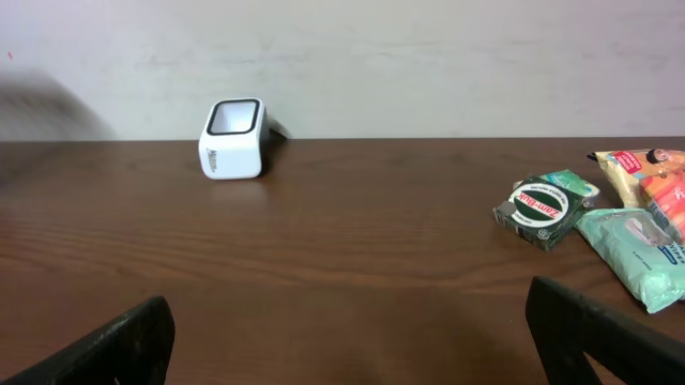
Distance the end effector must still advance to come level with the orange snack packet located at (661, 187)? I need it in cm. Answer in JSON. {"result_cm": 24}
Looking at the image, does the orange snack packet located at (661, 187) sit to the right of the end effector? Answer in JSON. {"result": true}
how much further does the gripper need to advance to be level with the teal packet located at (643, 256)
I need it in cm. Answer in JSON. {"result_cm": 17}
